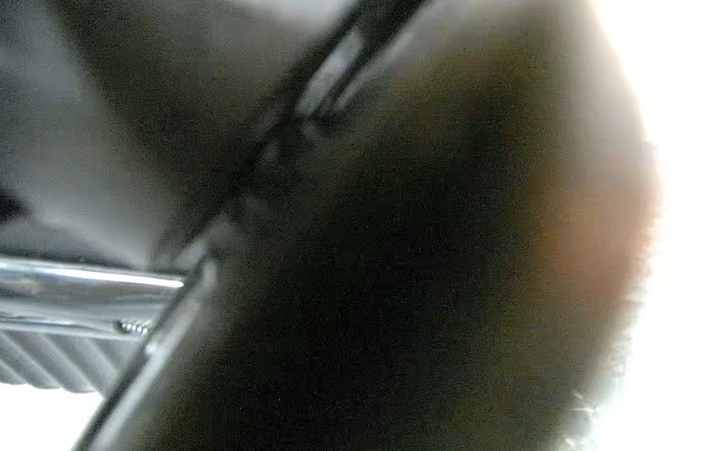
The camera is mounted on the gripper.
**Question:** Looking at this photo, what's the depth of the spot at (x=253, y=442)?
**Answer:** In this image, the depth of the spot at (x=253, y=442) is roughly 5.5 centimetres.

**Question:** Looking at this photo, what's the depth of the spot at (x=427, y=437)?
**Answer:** In this image, the depth of the spot at (x=427, y=437) is roughly 7.7 centimetres.

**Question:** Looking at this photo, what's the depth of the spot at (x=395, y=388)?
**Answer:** In this image, the depth of the spot at (x=395, y=388) is roughly 7.2 centimetres.

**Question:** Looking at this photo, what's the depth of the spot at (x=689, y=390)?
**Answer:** In this image, the depth of the spot at (x=689, y=390) is roughly 16.5 centimetres.

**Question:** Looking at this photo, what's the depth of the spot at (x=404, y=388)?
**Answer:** In this image, the depth of the spot at (x=404, y=388) is roughly 7.4 centimetres.

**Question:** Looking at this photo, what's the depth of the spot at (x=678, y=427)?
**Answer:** In this image, the depth of the spot at (x=678, y=427) is roughly 15.3 centimetres.

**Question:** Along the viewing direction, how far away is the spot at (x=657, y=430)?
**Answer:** The picture puts the spot at (x=657, y=430) at a depth of 15.3 centimetres.

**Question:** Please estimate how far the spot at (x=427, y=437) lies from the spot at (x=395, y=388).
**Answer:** distance from the spot at (x=427, y=437) to the spot at (x=395, y=388) is roughly 1.7 centimetres

